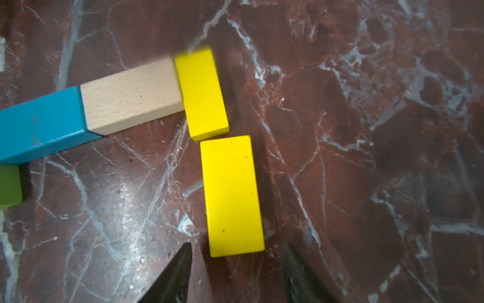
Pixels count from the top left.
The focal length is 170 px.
Operator: 10 millimetres of clearance, enough for the yellow blocks located at [230, 194]? Answer yes or no.
Robot: no
